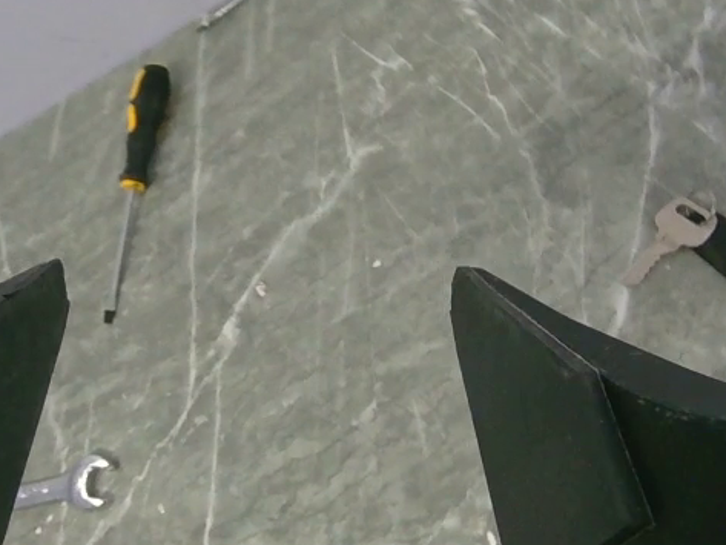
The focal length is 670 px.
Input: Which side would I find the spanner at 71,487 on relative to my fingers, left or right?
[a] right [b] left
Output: [b] left
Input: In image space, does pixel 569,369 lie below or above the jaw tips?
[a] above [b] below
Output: [b] below
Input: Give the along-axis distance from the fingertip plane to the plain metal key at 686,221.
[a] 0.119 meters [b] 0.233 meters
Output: [a] 0.119 meters
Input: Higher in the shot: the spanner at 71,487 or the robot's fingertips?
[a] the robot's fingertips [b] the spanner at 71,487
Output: [a] the robot's fingertips
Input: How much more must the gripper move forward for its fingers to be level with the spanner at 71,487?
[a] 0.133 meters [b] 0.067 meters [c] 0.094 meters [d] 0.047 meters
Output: [d] 0.047 meters
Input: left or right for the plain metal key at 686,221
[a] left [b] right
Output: [b] right
